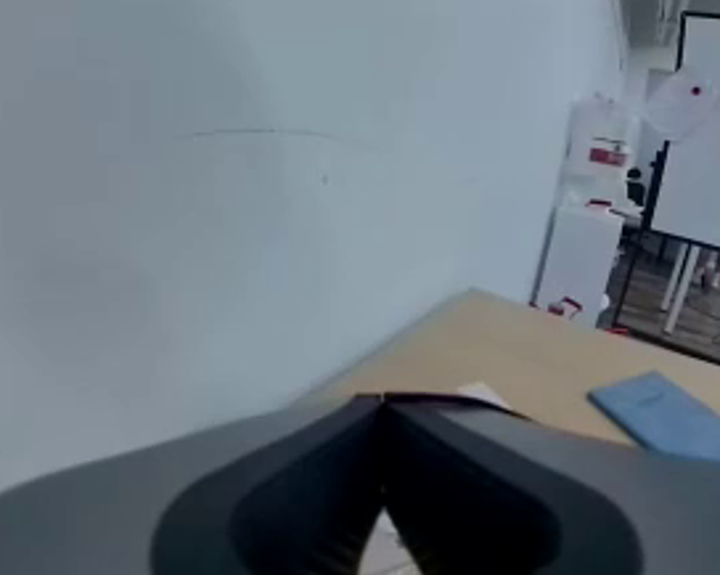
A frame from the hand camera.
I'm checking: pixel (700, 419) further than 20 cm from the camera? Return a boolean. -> true
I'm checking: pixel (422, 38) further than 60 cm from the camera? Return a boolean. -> false
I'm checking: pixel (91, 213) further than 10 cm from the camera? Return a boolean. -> true
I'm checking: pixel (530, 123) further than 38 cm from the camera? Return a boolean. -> true
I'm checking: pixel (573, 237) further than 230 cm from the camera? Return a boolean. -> false
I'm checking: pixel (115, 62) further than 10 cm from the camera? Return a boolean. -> true
